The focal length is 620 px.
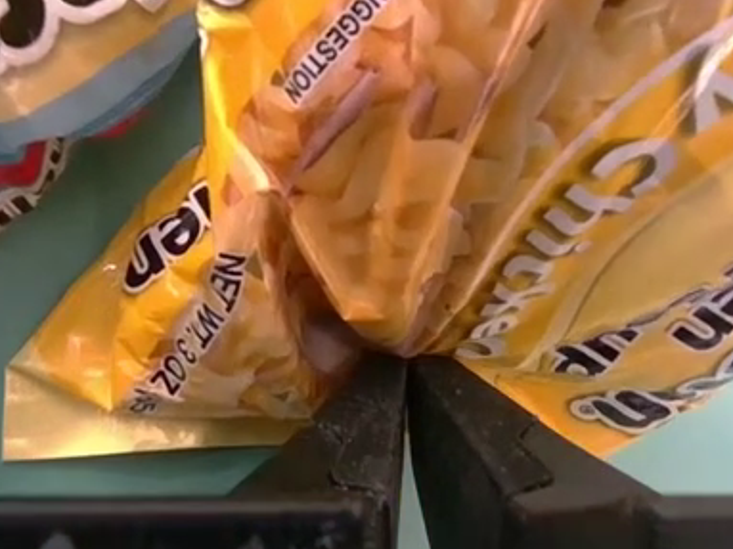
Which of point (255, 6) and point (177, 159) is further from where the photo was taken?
point (177, 159)

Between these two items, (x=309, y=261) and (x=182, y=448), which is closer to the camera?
(x=309, y=261)

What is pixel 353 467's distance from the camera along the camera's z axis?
6.3 cm

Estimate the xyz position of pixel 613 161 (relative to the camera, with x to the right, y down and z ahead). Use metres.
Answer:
(0.032, -0.015, 0.082)

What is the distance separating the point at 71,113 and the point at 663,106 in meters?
0.08

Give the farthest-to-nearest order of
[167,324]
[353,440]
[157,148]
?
[157,148] > [167,324] > [353,440]

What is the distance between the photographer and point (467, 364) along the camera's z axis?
0.10 metres

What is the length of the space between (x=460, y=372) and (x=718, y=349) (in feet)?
0.13

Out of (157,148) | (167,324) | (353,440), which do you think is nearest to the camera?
(353,440)

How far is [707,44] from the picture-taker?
0.243 feet

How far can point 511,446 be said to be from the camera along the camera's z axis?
0.224 ft

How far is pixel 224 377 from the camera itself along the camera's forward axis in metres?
0.09

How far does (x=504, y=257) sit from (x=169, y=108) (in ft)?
0.24

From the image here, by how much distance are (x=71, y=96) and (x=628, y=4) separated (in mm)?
74

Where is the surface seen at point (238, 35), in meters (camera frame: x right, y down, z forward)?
(-0.017, -0.031, 0.080)

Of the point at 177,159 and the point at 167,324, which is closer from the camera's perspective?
the point at 167,324

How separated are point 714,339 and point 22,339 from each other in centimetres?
11.2

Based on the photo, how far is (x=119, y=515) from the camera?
3.5 cm

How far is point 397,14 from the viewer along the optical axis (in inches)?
2.95

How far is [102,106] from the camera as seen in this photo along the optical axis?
9.0 cm

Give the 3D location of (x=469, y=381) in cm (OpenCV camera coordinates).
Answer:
(1.4, 1.5, 8.7)

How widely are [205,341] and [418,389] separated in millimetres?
31

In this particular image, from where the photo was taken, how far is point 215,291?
0.279 ft
